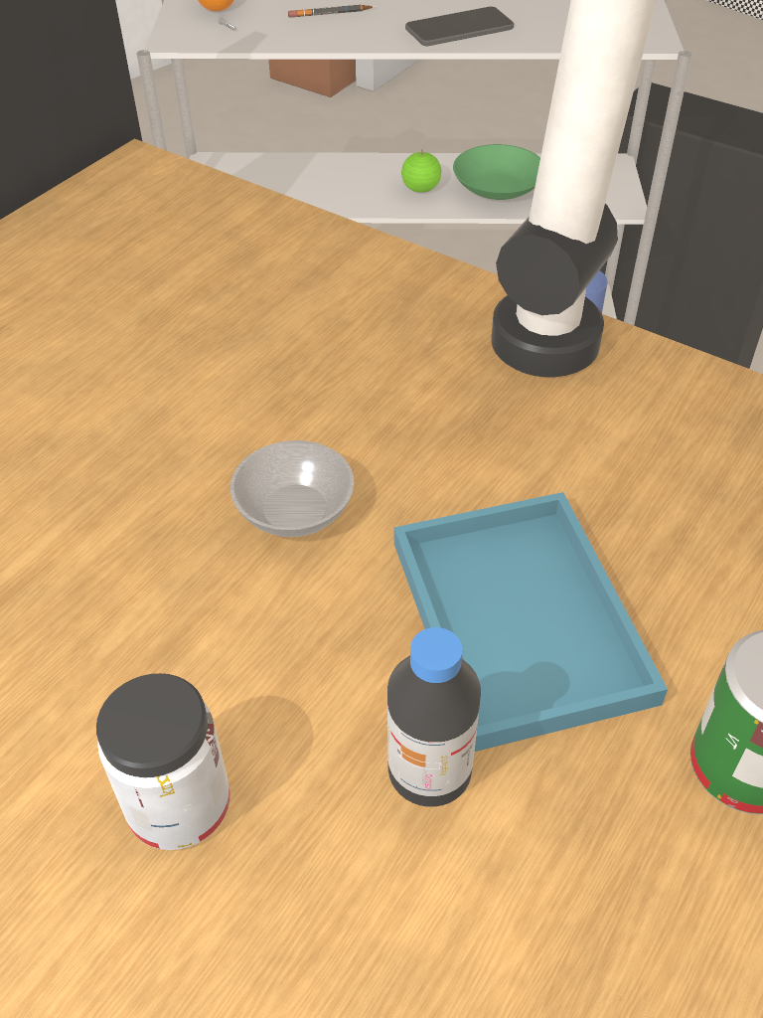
| range to the bowl located at (292,487) | 87.6 centimetres |
| the jar located at (163,761) camera depth | 58.9 centimetres |
| the bottle located at (432,720)/the spot at pixel (498,352) closer to camera | the bottle located at (432,720) |
